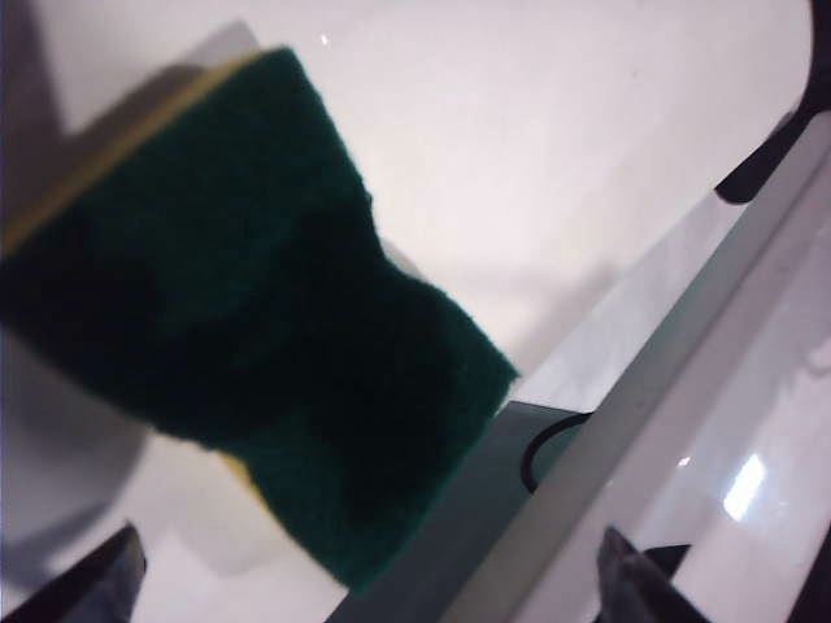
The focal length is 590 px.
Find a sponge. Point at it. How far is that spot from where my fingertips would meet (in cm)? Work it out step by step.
Where the fingertips would meet: pixel (368, 549), depth ≈ 9.5 cm
Sponge: pixel (248, 325), depth ≈ 11.8 cm
Ahead = object depth − fingertip depth = 11.8 − 9.5 = 2.3 cm
Right of the fingertips ≈ -2.6 cm
Down from the fingertips ≈ -3.5 cm
Total distance = √(ahead² + right² + down²) = √(2.3² + (-2.6)² + (-3.5)²) = 4.9 cm
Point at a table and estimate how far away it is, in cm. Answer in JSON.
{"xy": [545, 144], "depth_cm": 20.7}
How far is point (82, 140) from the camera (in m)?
0.120
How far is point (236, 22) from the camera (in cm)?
13.7
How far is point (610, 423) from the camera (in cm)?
21.5
